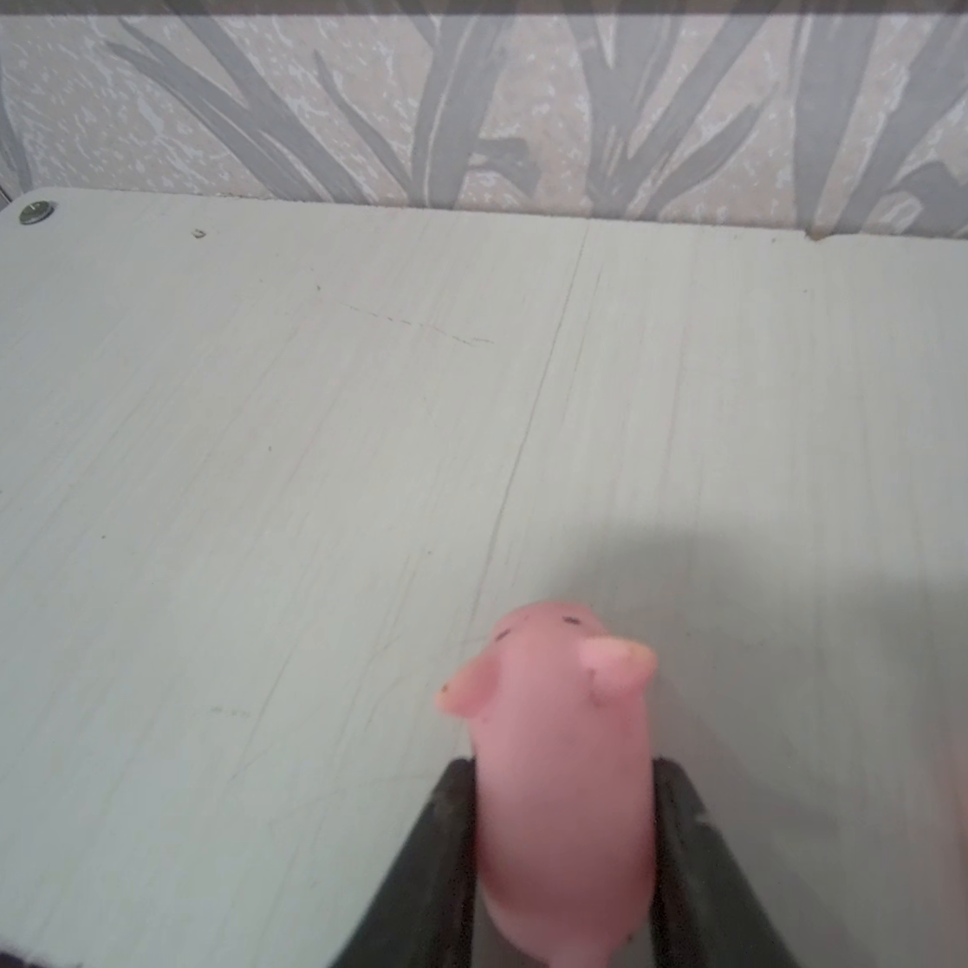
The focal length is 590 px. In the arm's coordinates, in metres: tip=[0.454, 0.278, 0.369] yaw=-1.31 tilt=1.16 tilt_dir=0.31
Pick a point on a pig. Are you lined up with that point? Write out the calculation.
Pig: at (556, 811)
Going straight down, the gripper lands at: (548, 787)
Offset right in the picture ≈ 0.004 m
Offset up in the picture ≈ -0.006 m
Picture right, in the arm's axes = (cos(yaw), sin(yaw)) = (cos(-1.31), sin(-1.31)) = (0.258, -0.966)
Picture up, in the arm's axes = (-sin(yaw), cos(yaw)) = (0.966, 0.258)
Move = offset right × picture right + offset up × picture up = 0.004 × (0.258, -0.966) + (-0.006) × (0.966, 0.258) = (-0.005, -0.005) m
Target = tip + move = (0.454, 0.278) + (-0.005, -0.005) = (0.449, 0.273) m
Distance to move = √((-0.005)² + (-0.005)²) = 0.007 m
Lined up (within 0.02 m)? 0.007 < 0.02, so yes
